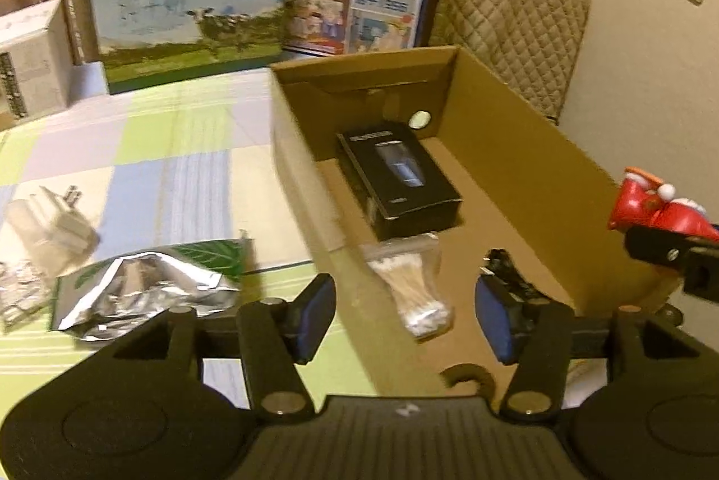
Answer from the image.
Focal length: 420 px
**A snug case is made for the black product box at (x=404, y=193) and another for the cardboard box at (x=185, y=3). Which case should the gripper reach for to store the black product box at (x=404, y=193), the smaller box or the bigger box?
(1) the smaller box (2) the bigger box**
1

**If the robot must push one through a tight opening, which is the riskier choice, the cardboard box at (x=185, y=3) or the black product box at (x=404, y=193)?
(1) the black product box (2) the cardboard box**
2

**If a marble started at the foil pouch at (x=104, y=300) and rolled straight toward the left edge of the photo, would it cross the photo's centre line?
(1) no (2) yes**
1

